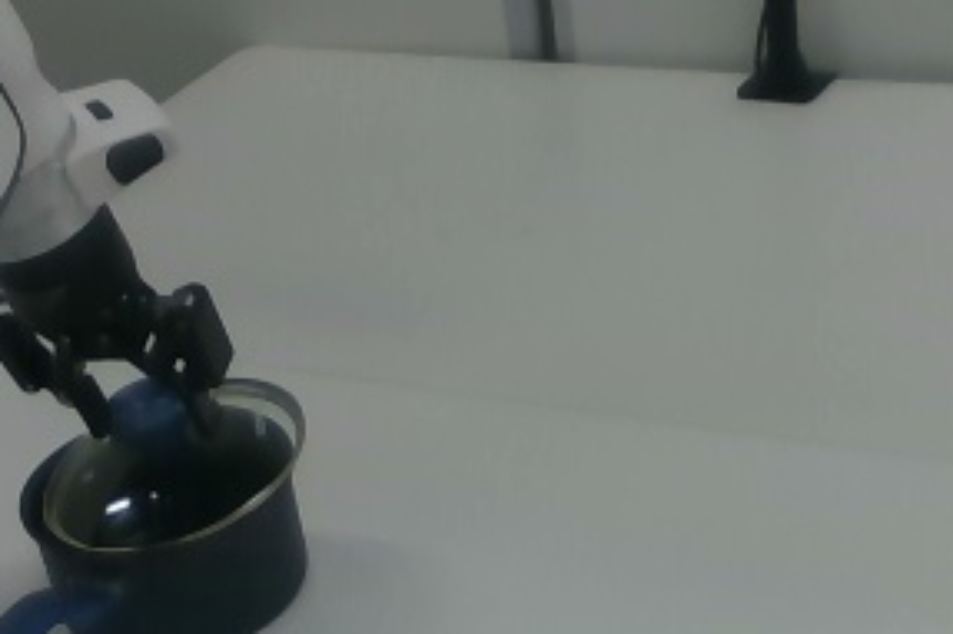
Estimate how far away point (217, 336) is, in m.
1.16
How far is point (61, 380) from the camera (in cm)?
119.5
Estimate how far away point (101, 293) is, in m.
1.11
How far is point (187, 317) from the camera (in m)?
1.12
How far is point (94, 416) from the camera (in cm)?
122.6
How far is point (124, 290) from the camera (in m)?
1.12
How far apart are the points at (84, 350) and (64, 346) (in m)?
0.01
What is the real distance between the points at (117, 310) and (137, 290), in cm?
1.6
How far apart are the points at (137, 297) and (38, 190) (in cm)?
10.5
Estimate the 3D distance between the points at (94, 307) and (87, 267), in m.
0.03
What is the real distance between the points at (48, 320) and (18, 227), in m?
0.07
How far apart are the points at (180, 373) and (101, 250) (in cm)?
9.7
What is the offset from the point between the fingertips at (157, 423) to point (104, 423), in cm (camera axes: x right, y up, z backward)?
-3.4, 0.0, -0.9
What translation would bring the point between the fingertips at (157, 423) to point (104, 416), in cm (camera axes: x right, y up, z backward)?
-3.4, 0.4, -0.9
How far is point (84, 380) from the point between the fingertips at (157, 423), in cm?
5.1
